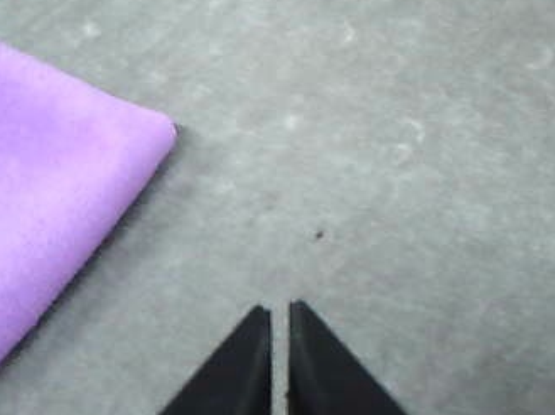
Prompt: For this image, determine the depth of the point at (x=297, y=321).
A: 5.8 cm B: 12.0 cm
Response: B: 12.0 cm

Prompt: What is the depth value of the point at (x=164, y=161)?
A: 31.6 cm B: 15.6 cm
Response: A: 31.6 cm

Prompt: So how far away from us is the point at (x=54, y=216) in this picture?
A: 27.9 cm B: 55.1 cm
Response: A: 27.9 cm

